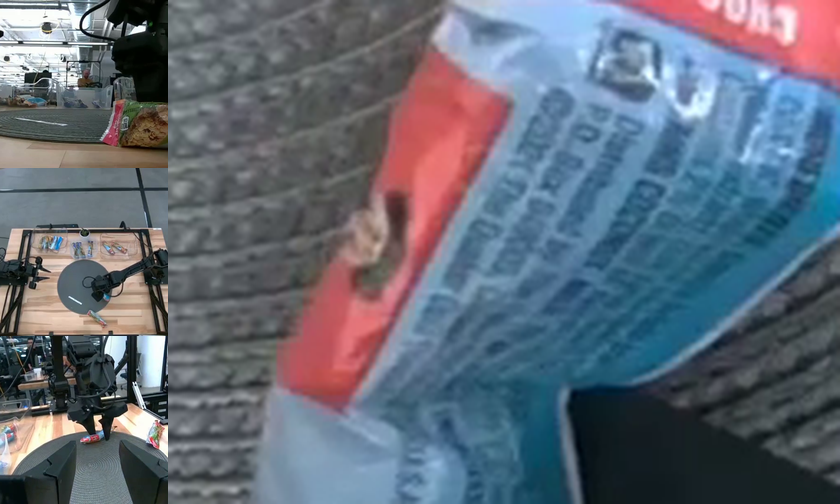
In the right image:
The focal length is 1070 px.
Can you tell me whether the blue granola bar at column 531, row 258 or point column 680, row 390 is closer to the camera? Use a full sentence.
The blue granola bar at column 531, row 258 is the nearer one.
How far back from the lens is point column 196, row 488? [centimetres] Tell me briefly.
Roughly 11.6 cm from the viewpoint.
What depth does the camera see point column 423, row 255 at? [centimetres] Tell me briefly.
I'd estimate 8.6 cm.
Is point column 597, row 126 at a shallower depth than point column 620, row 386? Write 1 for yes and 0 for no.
1
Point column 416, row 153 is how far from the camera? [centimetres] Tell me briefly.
Roughly 8.5 cm.
